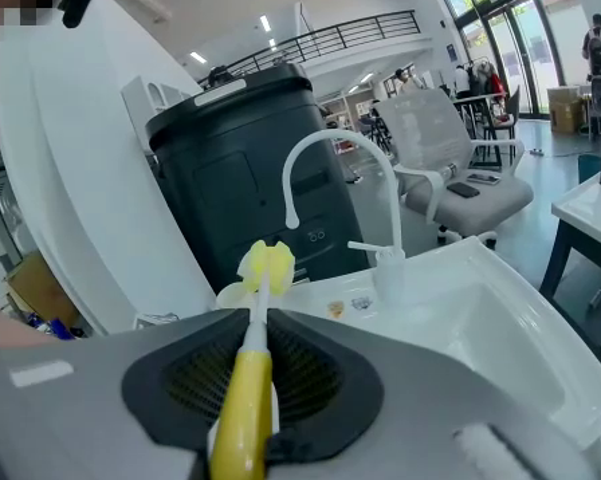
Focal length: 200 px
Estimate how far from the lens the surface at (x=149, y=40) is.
Its depth is about 128.9 centimetres.

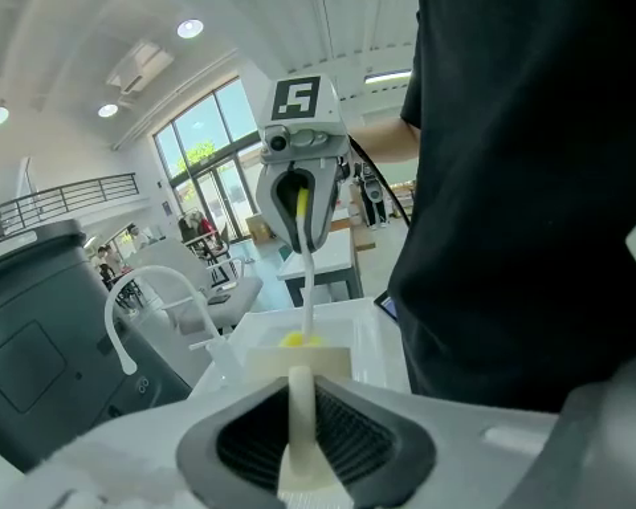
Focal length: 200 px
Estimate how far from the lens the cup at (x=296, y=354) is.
Its depth is about 11.8 centimetres.

